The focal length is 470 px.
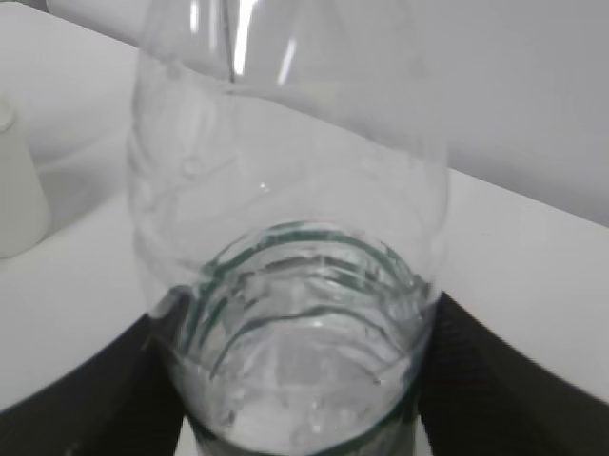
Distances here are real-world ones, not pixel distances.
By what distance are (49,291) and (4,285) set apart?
3.1cm

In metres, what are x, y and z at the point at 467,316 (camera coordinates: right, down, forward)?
(0.034, 0.022, 0.099)

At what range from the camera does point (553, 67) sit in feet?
1.002

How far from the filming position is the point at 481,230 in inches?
12.57

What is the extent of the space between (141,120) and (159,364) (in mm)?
378

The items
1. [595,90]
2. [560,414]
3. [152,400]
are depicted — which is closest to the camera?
[560,414]

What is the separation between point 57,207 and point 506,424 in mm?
359

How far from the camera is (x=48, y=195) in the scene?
14.33 inches

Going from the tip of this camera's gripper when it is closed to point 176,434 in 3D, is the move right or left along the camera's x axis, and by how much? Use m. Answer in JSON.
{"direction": "left", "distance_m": 0.027}

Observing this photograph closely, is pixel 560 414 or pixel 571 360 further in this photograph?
pixel 571 360

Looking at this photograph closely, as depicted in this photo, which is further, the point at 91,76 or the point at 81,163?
the point at 91,76

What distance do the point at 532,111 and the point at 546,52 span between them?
0.140 ft

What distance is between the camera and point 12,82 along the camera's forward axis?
19.68 inches

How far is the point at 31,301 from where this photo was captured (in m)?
0.292

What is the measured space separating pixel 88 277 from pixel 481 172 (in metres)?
0.304

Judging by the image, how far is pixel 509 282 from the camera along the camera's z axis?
28.6cm

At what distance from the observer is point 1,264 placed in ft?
1.020

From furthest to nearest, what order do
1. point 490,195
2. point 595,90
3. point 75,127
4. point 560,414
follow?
point 75,127 > point 490,195 > point 595,90 > point 560,414

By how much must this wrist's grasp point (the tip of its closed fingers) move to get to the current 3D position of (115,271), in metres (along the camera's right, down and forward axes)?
(-0.124, 0.014, 0.186)

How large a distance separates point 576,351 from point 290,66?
0.995 ft

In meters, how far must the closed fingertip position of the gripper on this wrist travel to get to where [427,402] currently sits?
0.037

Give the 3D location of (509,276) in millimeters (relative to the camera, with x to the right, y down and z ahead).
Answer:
(125, 41, 289)

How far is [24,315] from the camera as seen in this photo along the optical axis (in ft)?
0.934

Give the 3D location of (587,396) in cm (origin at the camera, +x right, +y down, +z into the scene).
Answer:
(4.2, 2.8, 7.0)

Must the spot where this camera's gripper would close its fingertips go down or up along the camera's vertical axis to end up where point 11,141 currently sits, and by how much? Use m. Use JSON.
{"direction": "up", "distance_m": 0.067}

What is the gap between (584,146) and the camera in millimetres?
323
